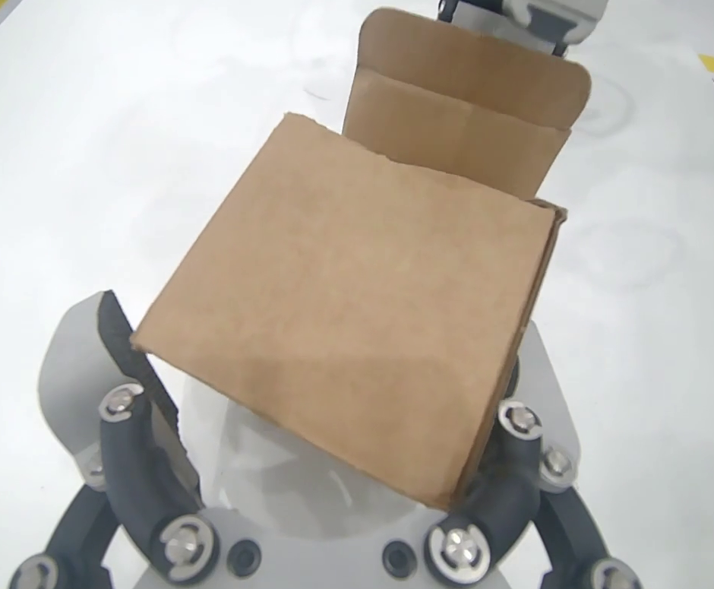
The spot at pixel (567, 307) and the spot at pixel (678, 134) differ in depth, and the closer of them is the spot at pixel (567, 307).
In this photo, of the spot at pixel (11, 172) and the spot at pixel (44, 427), the more distant one is the spot at pixel (11, 172).
In this image, the depth of the spot at pixel (283, 381) is roughly nine centimetres.
The spot at pixel (650, 36) has a depth from the camera of thirty-one centimetres.
The spot at pixel (680, 163) has a depth from the camera of twenty-four centimetres.
The straight-line distance between the spot at pixel (44, 427) and the spot at pixel (650, 36) is fifty centimetres.
The distance of the spot at pixel (680, 163) from the spot at pixel (283, 381) is about twenty-nine centimetres.
